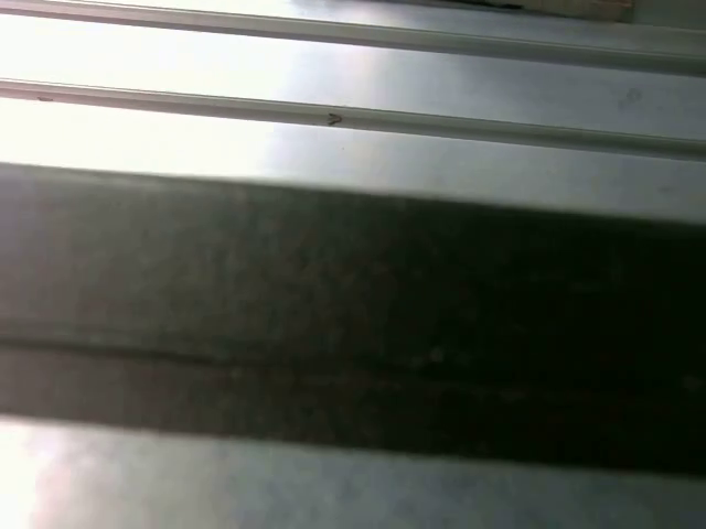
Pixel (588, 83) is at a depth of 19.7cm.
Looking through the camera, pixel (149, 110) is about 19.6cm away.
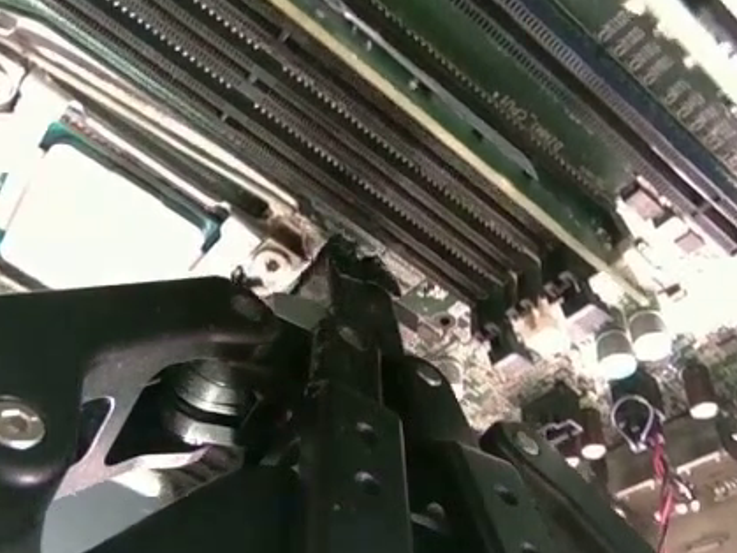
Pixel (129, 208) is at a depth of 15.1cm.
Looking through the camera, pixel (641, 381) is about 17.8cm away.
